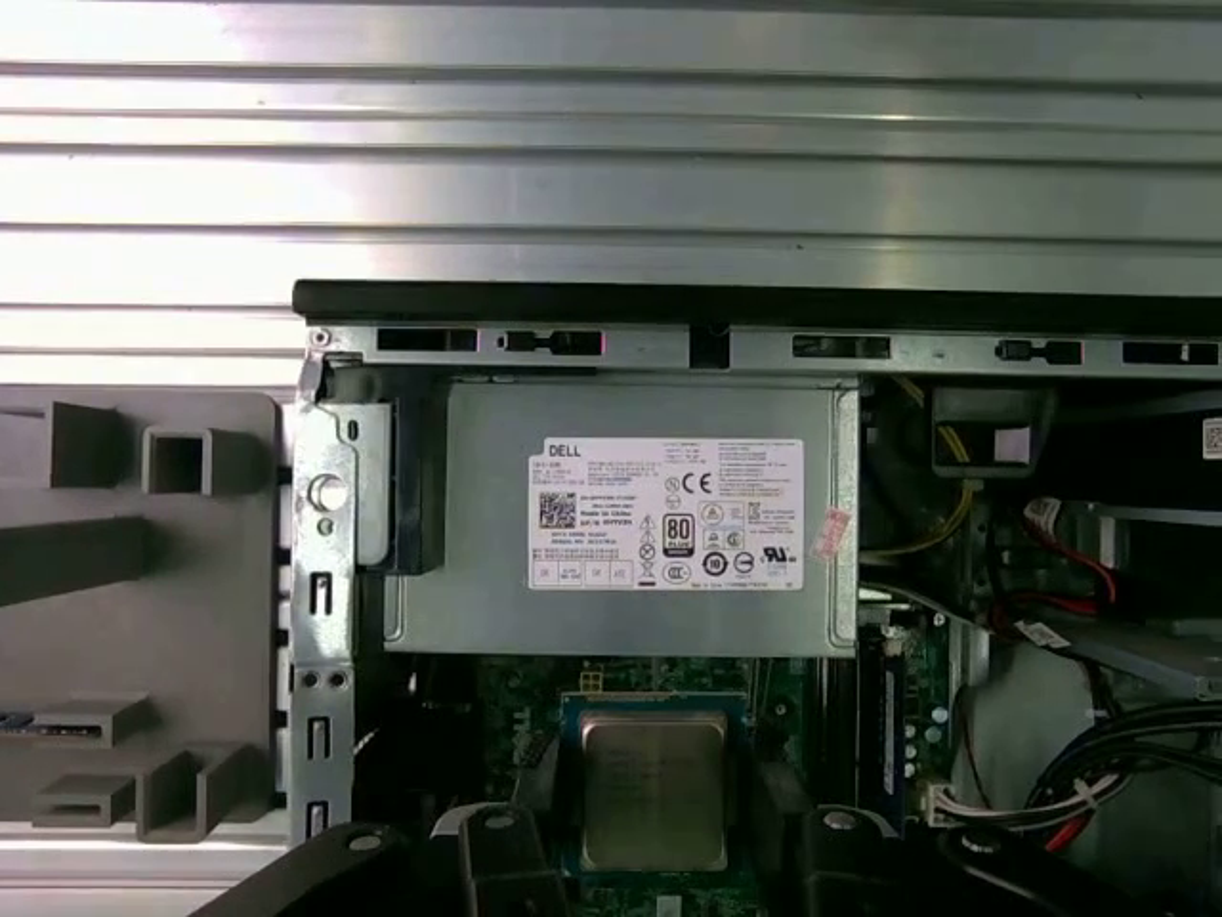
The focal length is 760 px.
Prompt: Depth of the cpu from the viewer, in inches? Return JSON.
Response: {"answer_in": 6}

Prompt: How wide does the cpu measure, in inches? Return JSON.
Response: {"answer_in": 1}

